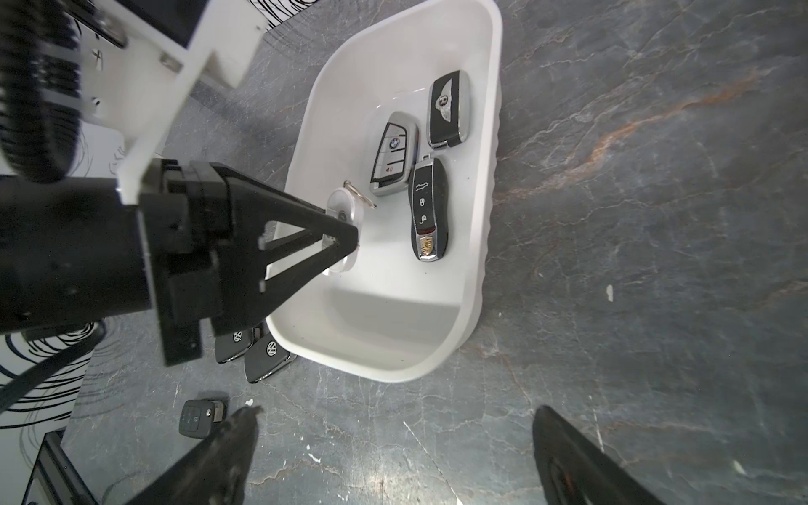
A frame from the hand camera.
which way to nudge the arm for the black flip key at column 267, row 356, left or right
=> That's left.
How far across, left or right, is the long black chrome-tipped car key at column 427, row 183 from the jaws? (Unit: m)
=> Roughly 0.023 m right for the long black chrome-tipped car key at column 427, row 183.
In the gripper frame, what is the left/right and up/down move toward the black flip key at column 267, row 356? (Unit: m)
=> To center the black flip key at column 267, row 356 on the tool axis, the gripper moves 0.122 m left and 0.115 m down.
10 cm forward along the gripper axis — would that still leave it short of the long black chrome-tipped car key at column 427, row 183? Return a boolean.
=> True
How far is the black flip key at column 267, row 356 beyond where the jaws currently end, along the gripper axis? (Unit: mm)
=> 135 mm along the approach axis.
